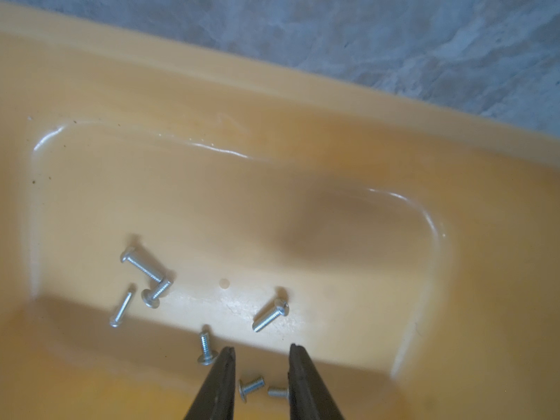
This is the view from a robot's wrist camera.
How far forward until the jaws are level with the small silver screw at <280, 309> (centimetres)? 4 centimetres.
